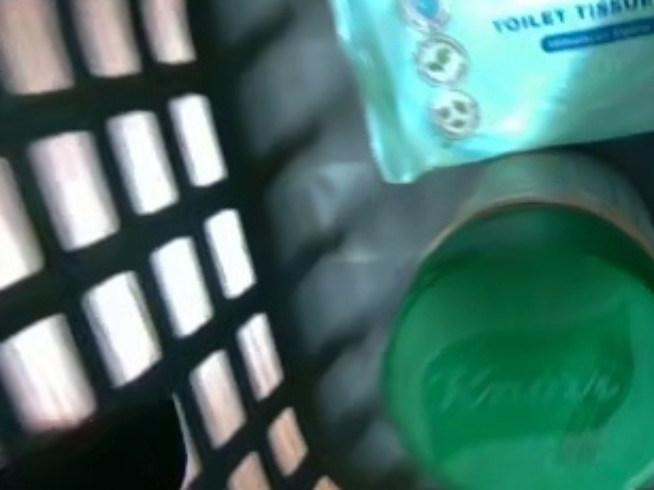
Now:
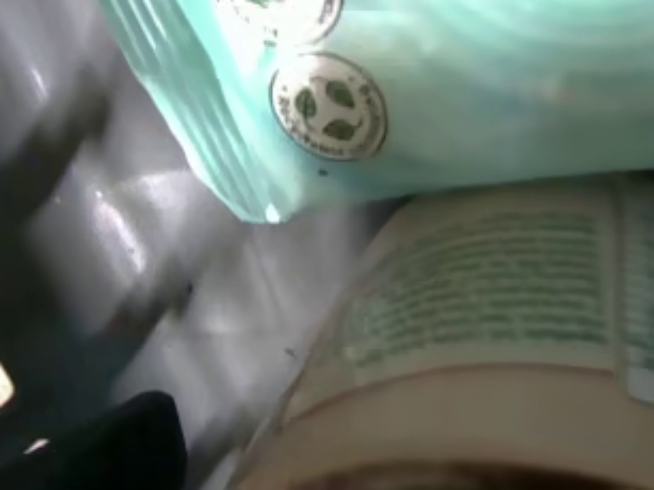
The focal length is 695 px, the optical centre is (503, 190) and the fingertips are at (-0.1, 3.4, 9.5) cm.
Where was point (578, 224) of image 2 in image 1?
[560, 162]
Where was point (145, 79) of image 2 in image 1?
[365, 105]
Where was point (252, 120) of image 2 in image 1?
[417, 121]
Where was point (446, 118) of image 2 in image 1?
[505, 117]
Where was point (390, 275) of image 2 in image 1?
[485, 182]
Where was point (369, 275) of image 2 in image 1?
[470, 190]
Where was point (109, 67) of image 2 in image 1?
[323, 107]
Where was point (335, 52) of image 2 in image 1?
[461, 89]
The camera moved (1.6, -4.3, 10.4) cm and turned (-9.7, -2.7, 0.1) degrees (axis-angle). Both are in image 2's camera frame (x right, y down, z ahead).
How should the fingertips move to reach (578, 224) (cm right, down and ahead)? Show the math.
Match in image 1: (560, 162)
Lens distortion: small
With the camera's turn undone = (560, 162) rotated by (9.7, 2.7, -0.1) degrees = (595, 42)
Shift in y = 42 − 224 = -182 px
Pixels from centre = 42 − 190 = -148 px
Depth = (focal length × move down − pixels from centre × move ahead) / shift = (695 × (-4.3) − (-148) × 10.4) / (-182) = (-2988.5 − (-1539.2)) / (-182) = -1449.3 / (-182) = 8.0 cm
Right of the camera = (x − centre x) × depth / focal length = (578 − 503) × 8.0 / 695 = 0.9 cm
Down from the camera = (y − centre y) × depth / focal length = (224 − 190) × 8.0 / 695 = 0.4 cm
Offset = (right, down, depth) − fingertips = (0.9, 0.4, 8.0) − (-0.1, 3.4, 9.5) = (1.0, -3.0, -1.5) cm
Between the fingers? no
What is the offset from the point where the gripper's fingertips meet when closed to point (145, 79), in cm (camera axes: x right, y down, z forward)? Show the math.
Match in image 1: (365, 105)
Lens distortion: small
With the camera's turn undone = (365, 105) rotated by (9.7, 2.7, -0.1) degrees = (394, -17)
Shift in x = 394 − 145 = 249 px
Pixels from centre = 394 − 503 = -109 px
Depth = (focal length × move right − pixels from centre × move ahead) / shift = (695 × 1.6 − (-109) × 10.4) / 249 = (1112 − (-1133.6)) / 249 = 2245.6 / 249 = 9.0 cm
Right of the camera = (x − centre x) × depth / focal length = (145 − 503) × 9.0 / 695 = -4.6 cm
Down from the camera = (y − centre y) × depth / focal length = (79 − 190) × 9.0 / 695 = -1.4 cm
Offset = (right, down, depth) − fingertips = (-4.6, -1.4, 9.0) − (-0.1, 3.4, 9.5) = (-4.5, -4.8, -0.5) cm
Between the fingers? no
